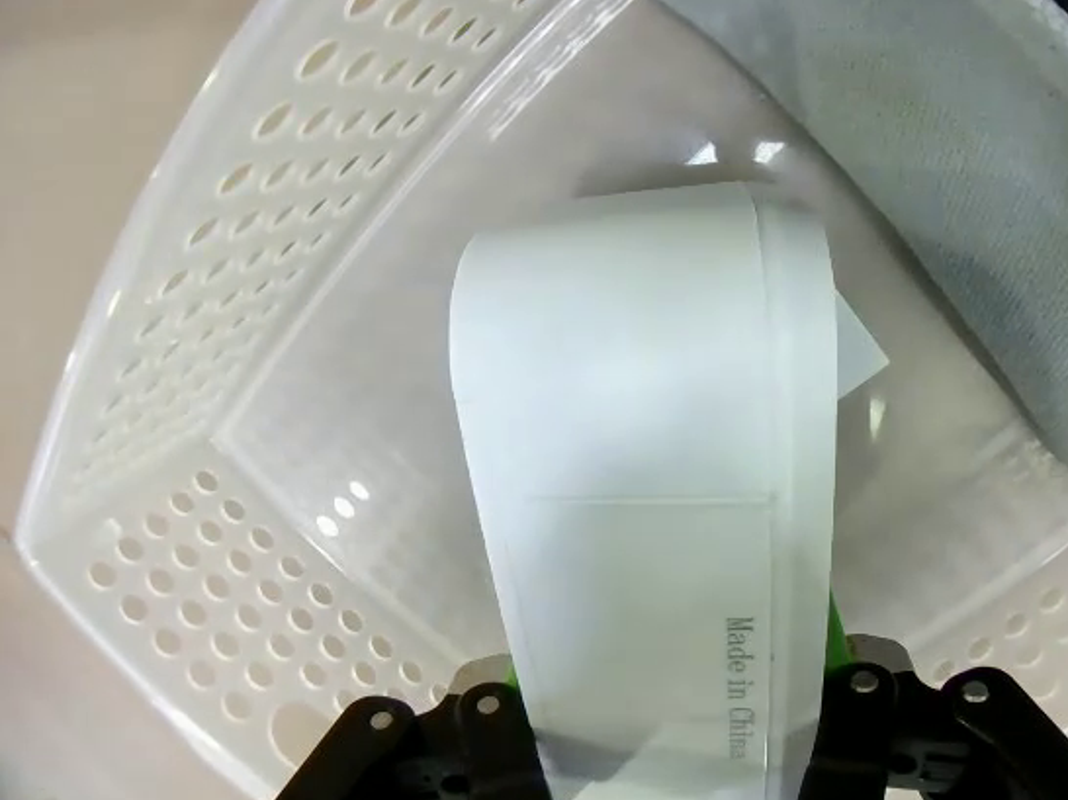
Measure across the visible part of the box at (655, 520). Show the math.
True span ≈ 4.5 cm
Edge pixels: (483, 539), (833, 501)
Apparent span = √((833 - 483)² + (539 - 501)²) = 352 px
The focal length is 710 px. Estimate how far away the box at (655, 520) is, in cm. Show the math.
Distance = focal length · true span / apparent span = 710 · 4.5 / 352 = 9.1 cm
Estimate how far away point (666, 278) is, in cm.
7.9
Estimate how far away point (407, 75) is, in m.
0.123
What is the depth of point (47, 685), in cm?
28.3
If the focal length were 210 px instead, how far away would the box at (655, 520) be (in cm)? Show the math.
Distance = focal length · true span / apparent span = 210 · 4.5 / 352 = 2.7 cm
